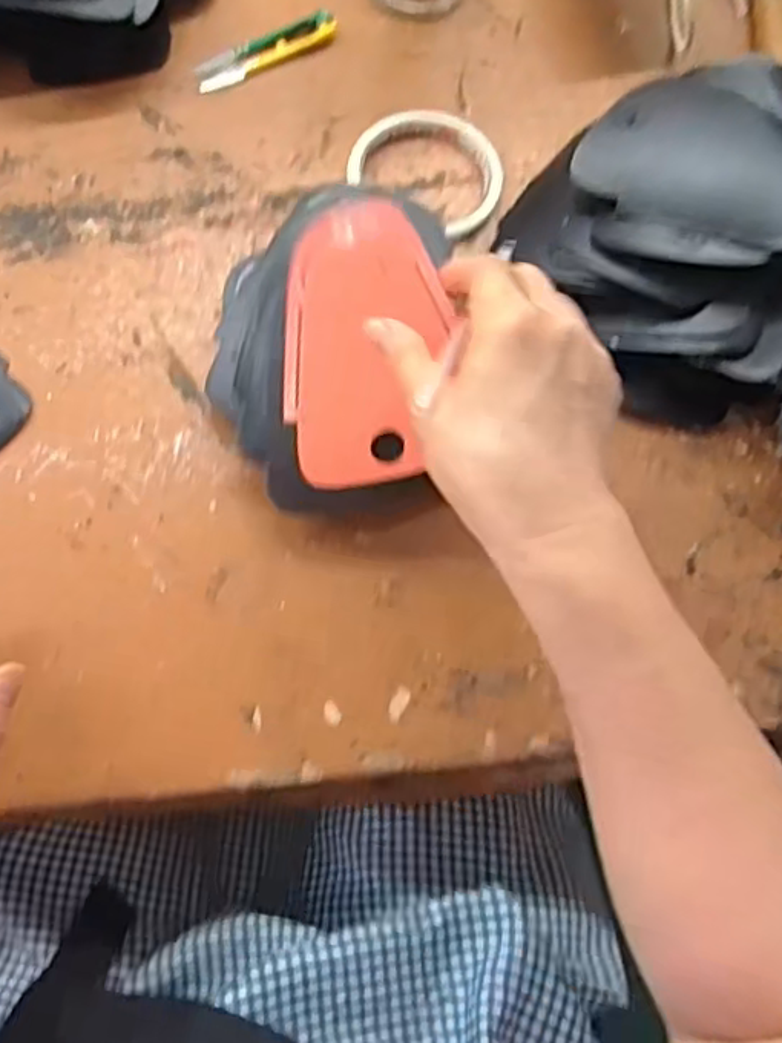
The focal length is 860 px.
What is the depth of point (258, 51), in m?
0.560
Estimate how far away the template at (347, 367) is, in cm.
42.4
